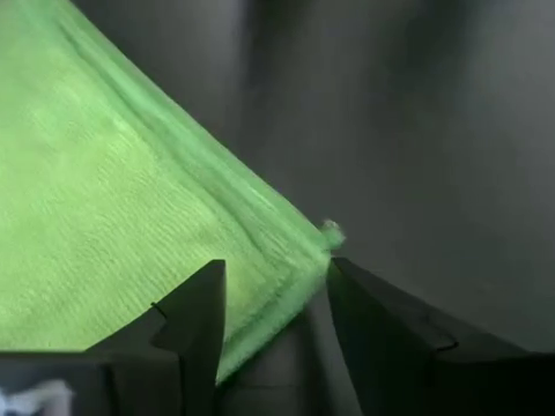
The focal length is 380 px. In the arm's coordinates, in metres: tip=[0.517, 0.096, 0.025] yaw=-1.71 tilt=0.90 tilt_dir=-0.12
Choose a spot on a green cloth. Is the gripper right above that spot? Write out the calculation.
Green cloth: pixel (59, 195)
Spot straight below the gripper: (273, 298)
Error right in the picture ≈ -0.085 m
Error up in the picture ≈ 0.042 m
Picture right, in the arm's axes = (cos(yaw), sin(yaw)) = (cos(-1.71), sin(-1.71)) = (-0.139, -0.990)
Picture up, in the arm's axes = (-sin(yaw), cos(yaw)) = (0.990, -0.139)
Move = error right * picture right + error up * picture up = -0.085 * (-0.139, -0.990) + 0.042 * (0.990, -0.139) = (0.053, 0.078) m
New position = tip + move = (0.517, 0.096) + (0.053, 0.078) = (0.570, 0.174) m
Length of the move = sqrt(0.053^2 + 0.078^2) = 0.094 m
Lined up (within 0.02 m)? 0.094 >= 0.02, so no
